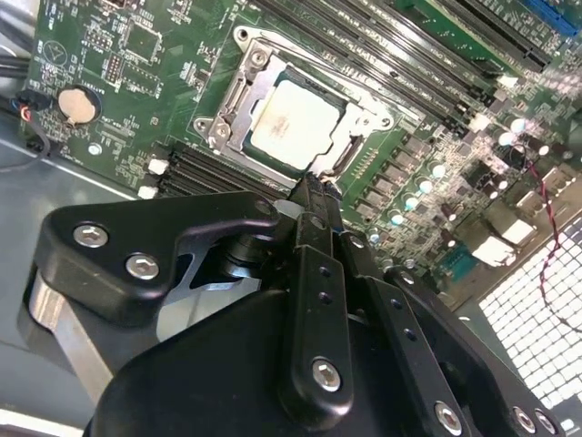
Q1. Compared with the silvery cpu cover at (237, 110), is point (116, 308) closer to the camera? (Y/N)
A1. Y

Q2. I want to know how far point (546, 420) is from the camera.
A2. 8.0 centimeters

Q3. Camera distance of point (558, 152)?
A3. 21.5 centimeters

Q4. Estimate the camera's range to point (464, 87).
A4. 20.0 centimeters

Q5. Estimate how far from the lens point (529, 171) is.
A5. 22.8 centimeters

Q6. What's the depth of point (157, 156) in this frame?
A6. 20.7 centimeters

Q7. Let me know whether point (64, 127) is farther from the camera than 13 centimeters. (Y/N)
A7. Y

